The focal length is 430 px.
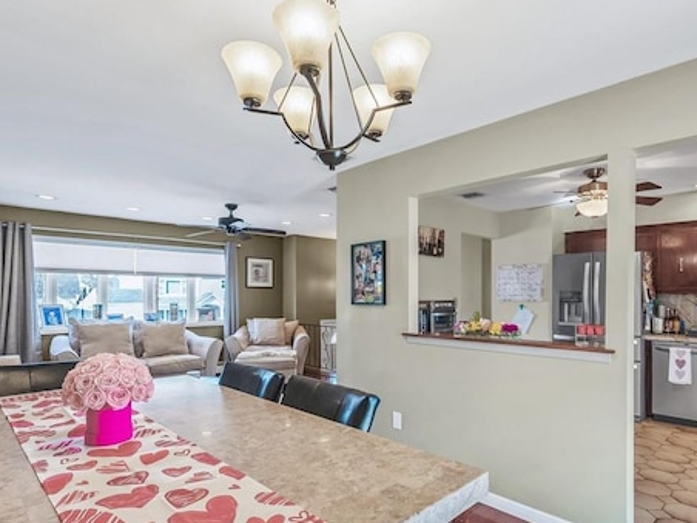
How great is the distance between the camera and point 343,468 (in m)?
1.11

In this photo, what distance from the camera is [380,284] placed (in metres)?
3.33

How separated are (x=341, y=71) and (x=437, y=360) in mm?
1877

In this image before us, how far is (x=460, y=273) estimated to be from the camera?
494 centimetres

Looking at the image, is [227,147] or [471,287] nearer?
[227,147]

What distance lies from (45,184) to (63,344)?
79.3 inches

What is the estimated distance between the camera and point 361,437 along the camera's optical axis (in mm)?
1348

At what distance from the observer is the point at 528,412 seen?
7.87ft

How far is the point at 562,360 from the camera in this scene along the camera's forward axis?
227cm

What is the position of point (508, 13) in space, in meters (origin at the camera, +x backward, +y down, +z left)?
(-1.69, -0.93, -0.61)

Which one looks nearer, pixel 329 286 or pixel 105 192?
pixel 105 192

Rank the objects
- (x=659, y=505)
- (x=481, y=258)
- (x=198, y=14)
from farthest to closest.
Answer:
(x=481, y=258), (x=659, y=505), (x=198, y=14)

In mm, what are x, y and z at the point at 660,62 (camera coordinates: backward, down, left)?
(-1969, -895, -1424)

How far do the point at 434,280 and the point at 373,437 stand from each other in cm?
337

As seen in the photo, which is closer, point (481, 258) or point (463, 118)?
point (463, 118)

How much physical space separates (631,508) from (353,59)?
8.35 ft

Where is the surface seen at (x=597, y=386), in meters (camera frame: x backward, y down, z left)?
(-2.12, 0.65, -1.30)

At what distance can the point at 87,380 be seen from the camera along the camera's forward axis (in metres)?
1.30

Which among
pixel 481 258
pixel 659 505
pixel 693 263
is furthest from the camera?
pixel 481 258

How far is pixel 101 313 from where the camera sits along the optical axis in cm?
620

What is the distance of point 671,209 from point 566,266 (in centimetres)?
122

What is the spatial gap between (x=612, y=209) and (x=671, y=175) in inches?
88.6

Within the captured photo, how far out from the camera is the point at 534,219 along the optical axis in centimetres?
516
